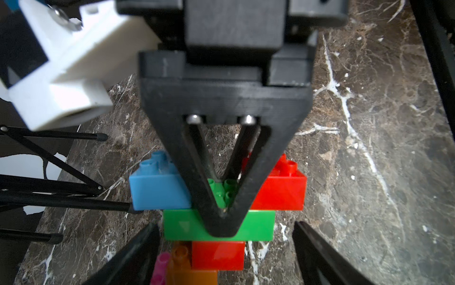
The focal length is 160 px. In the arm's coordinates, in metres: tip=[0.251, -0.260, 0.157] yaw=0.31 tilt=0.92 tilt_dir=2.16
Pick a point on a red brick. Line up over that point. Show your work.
Red brick: pixel (277, 192)
Spot straight below the gripper: (223, 228)
Offset right in the picture ≈ 0.034 m
Offset up in the picture ≈ 0.017 m
Picture right, in the arm's axes = (cos(yaw), sin(yaw)) = (cos(0.31), sin(0.31)) = (0.952, 0.305)
Picture up, in the arm's axes = (-sin(yaw), cos(yaw)) = (-0.305, 0.952)
Move = offset right * picture right + offset up * picture up = 0.034 * (0.952, 0.305) + 0.017 * (-0.305, 0.952) = (0.027, 0.027) m
Goal = tip + move = (0.251, -0.260) + (0.027, 0.027) = (0.278, -0.233) m
Length of the move = sqrt(0.027^2 + 0.027^2) = 0.038 m
Lined up to begin with (within 0.02 m)? 0.038 >= 0.02, so no
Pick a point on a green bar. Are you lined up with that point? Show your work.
Green bar: pixel (182, 226)
Spot straight below the gripper: (223, 228)
Offset right in the picture ≈ -0.020 m
Offset up in the picture ≈ 0.001 m
Picture right, in the arm's axes = (cos(yaw), sin(yaw)) = (cos(0.31), sin(0.31)) = (0.952, 0.305)
Picture up, in the arm's axes = (-sin(yaw), cos(yaw)) = (-0.305, 0.952)
Move = offset right * picture right + offset up * picture up = -0.020 * (0.952, 0.305) + 0.001 * (-0.305, 0.952) = (-0.019, -0.005) m
Goal = tip + move = (0.251, -0.260) + (-0.019, -0.005) = (0.232, -0.265) m
Length of the move = sqrt((-0.019)^2 + (-0.005)^2) = 0.01965 m
Lined up (within 0.02 m)? 0.01965 < 0.02, so yes
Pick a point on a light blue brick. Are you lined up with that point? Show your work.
Light blue brick: pixel (157, 190)
Spot straight below the gripper: (223, 228)
Offset right in the picture ≈ -0.026 m
Offset up in the picture ≈ 0.019 m
Picture right, in the arm's axes = (cos(yaw), sin(yaw)) = (cos(0.31), sin(0.31)) = (0.952, 0.305)
Picture up, in the arm's axes = (-sin(yaw), cos(yaw)) = (-0.305, 0.952)
Move = offset right * picture right + offset up * picture up = -0.026 * (0.952, 0.305) + 0.019 * (-0.305, 0.952) = (-0.031, 0.010) m
Goal = tip + move = (0.251, -0.260) + (-0.031, 0.010) = (0.220, -0.250) m
Length of the move = sqrt((-0.031)^2 + 0.010^2) = 0.033 m
Lined up (within 0.02 m)? 0.033 >= 0.02, so no
